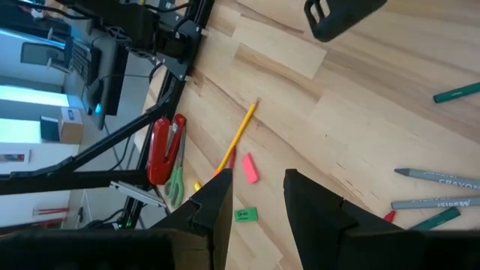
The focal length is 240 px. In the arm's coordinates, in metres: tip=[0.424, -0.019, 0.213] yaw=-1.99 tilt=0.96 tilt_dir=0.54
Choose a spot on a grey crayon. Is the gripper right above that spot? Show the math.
Grey crayon: pixel (467, 183)
Where the gripper would land: (407, 172)
Error right in the image ~ 0.044 m
Error up in the image ~ -0.009 m
Image right, in the arm's axes = (cos(yaw), sin(yaw)) = (cos(-1.99), sin(-1.99)) = (-0.407, -0.913)
Image up, in the arm's axes = (-sin(yaw), cos(yaw)) = (0.913, -0.407)
Move = error right * image right + error up * image up = 0.044 * (-0.407, -0.913) + (-0.009) * (0.913, -0.407) = (-0.026, -0.037) m
Target = tip + move = (0.424, -0.019) + (-0.026, -0.037) = (0.398, -0.056) m
Length of the move = sqrt((-0.026)**2 + (-0.037)**2) = 0.045 m
Lined up (within 0.02 m)? 0.045 >= 0.02, so no
